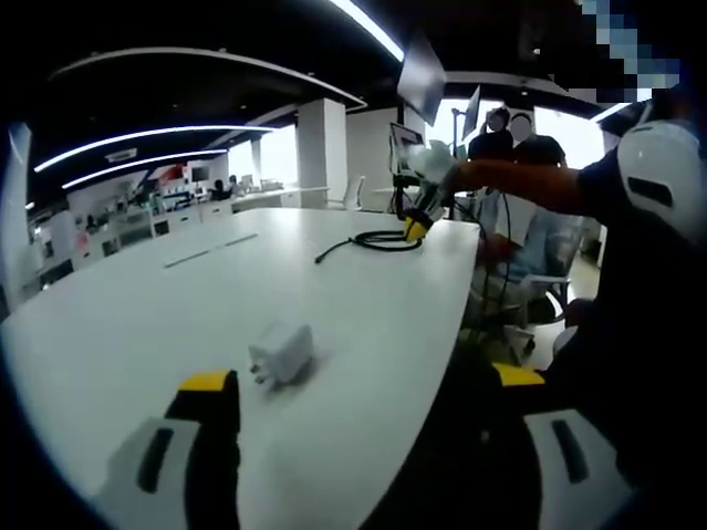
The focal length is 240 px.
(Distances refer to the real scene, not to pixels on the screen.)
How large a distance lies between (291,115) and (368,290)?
5830 millimetres

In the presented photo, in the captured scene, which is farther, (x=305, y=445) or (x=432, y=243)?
(x=432, y=243)

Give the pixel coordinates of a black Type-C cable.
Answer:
(381, 239)

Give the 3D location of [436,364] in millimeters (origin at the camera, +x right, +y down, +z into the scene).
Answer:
(71, 86, 183)

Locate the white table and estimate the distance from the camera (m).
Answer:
(164, 298), 0.304 m

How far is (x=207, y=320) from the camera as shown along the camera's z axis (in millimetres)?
254

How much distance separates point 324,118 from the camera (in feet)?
12.540

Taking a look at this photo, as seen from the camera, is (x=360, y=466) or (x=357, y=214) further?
(x=357, y=214)

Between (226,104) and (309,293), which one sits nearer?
(309,293)

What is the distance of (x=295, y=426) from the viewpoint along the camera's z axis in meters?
0.131

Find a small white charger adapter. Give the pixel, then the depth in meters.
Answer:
(281,351), 0.161 meters

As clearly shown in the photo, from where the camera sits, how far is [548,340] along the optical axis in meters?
1.082

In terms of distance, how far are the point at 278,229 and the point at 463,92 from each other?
469.7 centimetres

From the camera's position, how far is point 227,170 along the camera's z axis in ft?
19.461

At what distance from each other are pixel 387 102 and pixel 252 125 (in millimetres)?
3330

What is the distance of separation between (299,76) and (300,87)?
62.9 centimetres

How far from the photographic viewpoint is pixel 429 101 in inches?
36.41

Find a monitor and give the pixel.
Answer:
(406,143)

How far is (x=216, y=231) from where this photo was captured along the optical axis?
0.773 metres

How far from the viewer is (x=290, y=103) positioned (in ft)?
12.916

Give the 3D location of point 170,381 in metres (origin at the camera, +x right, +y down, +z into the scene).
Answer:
(-0.173, 0.108, 0.152)
